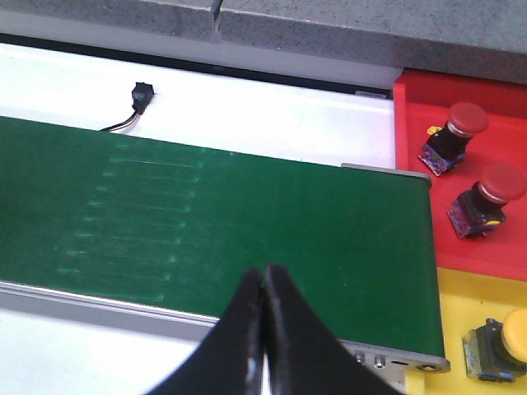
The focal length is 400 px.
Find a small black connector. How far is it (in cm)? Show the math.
Location: (143, 90)
Edge pixels: (135, 110), (147, 83)
Size in the image = √((147 − 135)² + (110 − 83)²) = 30 px
True size ≈ 3.6 cm
Depth = focal length × true size / size in the image = 400 × 3.6 / 30 = 48.0 cm
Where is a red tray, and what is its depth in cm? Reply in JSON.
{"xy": [423, 95], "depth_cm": 49.0}
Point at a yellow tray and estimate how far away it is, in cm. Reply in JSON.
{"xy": [473, 298], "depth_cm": 36.3}
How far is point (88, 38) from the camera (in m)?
0.522
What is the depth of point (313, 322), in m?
0.081
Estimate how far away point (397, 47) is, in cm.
44.1
